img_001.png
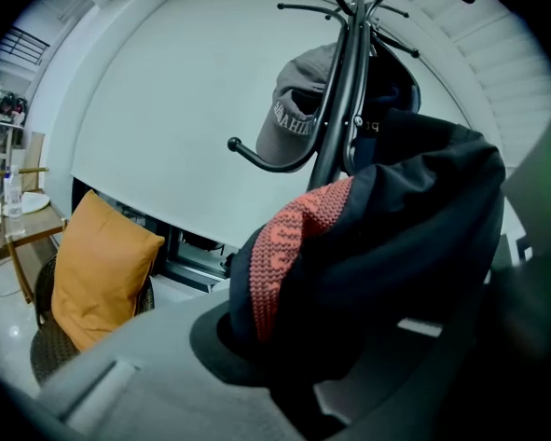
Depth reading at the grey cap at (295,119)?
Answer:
0.167 m
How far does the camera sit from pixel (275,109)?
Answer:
0.182 m
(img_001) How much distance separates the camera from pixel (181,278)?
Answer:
0.654 m
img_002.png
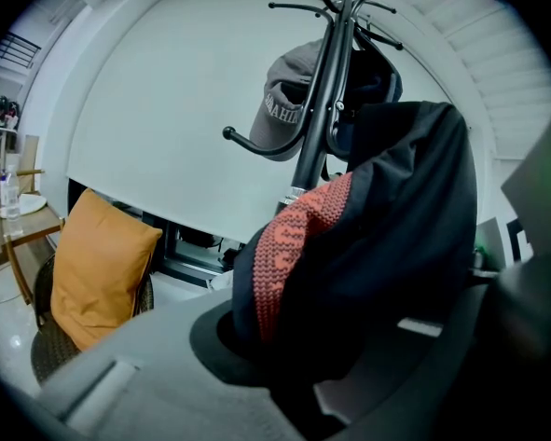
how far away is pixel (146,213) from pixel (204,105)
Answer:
0.565 m
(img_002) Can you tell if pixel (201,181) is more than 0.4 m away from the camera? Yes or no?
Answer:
yes
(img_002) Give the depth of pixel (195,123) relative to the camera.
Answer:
0.441 m
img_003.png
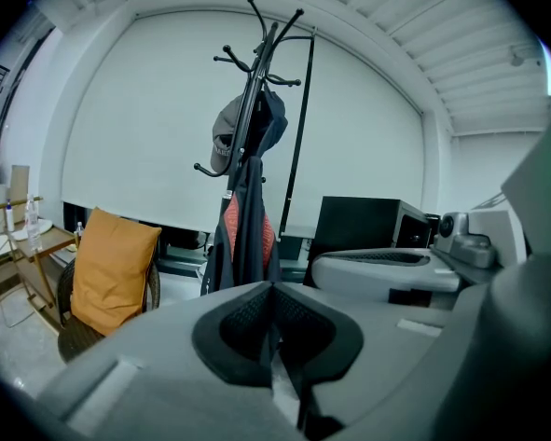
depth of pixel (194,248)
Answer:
1.326 m
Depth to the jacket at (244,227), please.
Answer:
0.230 m
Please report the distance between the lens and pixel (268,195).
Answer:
0.781 m
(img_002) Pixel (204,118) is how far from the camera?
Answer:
0.441 m
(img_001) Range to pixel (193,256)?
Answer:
0.861 m
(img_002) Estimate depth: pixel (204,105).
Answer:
0.428 m
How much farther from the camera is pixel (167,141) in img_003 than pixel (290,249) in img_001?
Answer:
0.512 m
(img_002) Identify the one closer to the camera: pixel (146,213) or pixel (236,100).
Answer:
pixel (236,100)
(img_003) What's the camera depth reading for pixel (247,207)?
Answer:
0.233 m
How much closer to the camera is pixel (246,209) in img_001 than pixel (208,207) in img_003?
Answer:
0.180 m
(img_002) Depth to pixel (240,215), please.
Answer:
0.541 m
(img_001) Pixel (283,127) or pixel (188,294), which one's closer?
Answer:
pixel (283,127)
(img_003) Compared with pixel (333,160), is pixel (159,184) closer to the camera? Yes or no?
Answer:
yes
